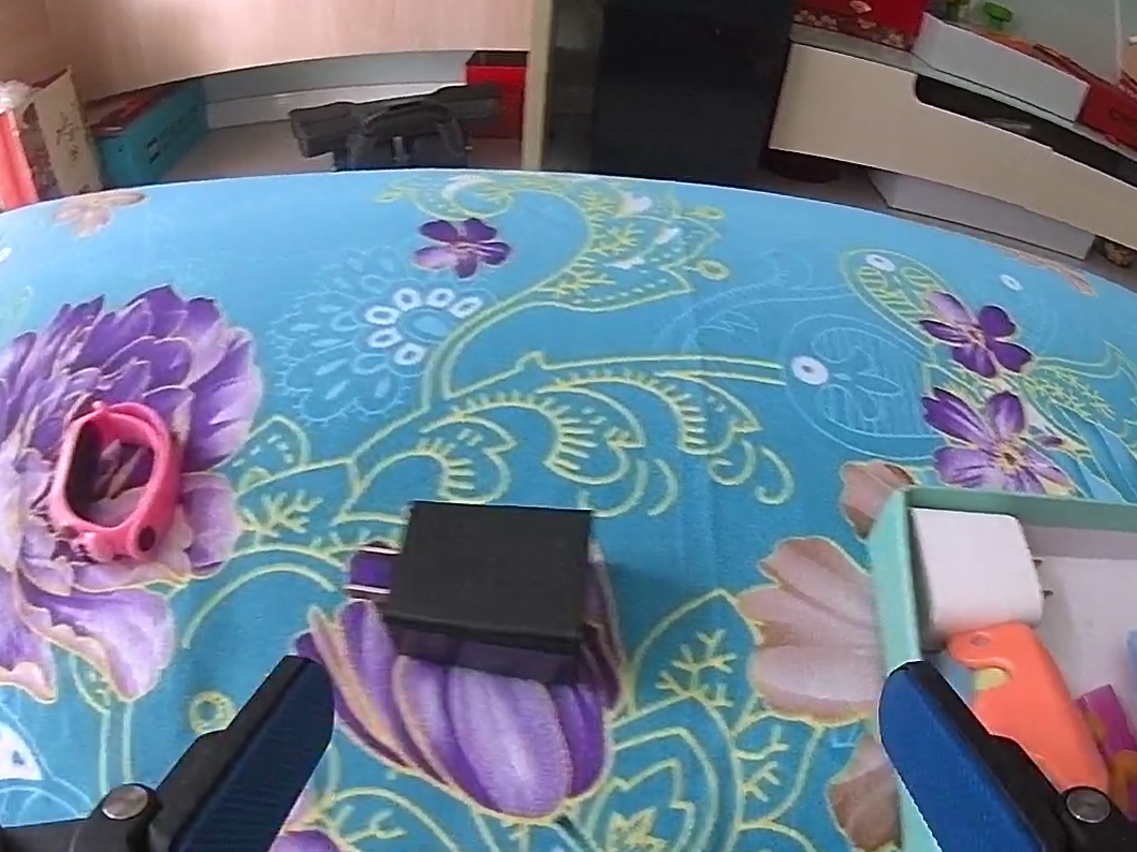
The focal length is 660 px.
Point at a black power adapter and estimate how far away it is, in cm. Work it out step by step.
Location: (492, 581)
Edges: (478, 672), (487, 505)
Apparent span = √((487 - 478)² + (672 - 505)²) = 167 px
Physical span ≈ 4.4 cm
Depth = focal length × physical span / apparent span = 660 × 4.4 / 167 = 17.4 cm
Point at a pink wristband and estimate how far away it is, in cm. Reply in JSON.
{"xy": [111, 489], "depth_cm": 18.8}
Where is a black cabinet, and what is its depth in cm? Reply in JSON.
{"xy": [696, 2], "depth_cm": 89.5}
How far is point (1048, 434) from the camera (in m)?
0.247
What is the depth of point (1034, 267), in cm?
32.8
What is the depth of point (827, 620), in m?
0.187
